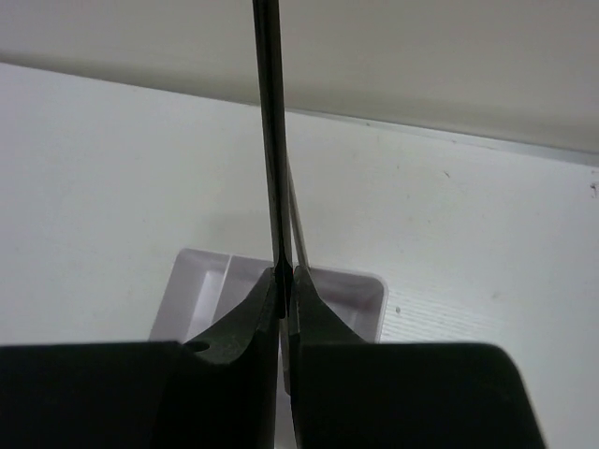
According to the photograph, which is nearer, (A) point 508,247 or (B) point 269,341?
(B) point 269,341

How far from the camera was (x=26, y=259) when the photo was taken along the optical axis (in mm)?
354

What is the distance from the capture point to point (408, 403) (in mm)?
30

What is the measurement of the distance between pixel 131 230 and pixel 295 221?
158 mm

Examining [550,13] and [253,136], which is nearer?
[550,13]

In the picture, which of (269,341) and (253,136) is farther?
(253,136)

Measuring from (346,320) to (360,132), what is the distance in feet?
0.60

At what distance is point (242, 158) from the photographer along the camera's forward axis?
0.37 meters

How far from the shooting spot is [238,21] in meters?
0.30

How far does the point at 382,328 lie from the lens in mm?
312

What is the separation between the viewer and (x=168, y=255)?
0.34 m

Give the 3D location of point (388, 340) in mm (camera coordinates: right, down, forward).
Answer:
(73, 95, 308)

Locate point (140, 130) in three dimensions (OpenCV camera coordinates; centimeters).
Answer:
(-16.9, -10.2, 38.6)

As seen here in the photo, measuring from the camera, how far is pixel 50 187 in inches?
14.75

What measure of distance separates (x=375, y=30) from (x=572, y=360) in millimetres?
302

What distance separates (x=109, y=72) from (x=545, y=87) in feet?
1.41

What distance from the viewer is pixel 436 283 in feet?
1.04
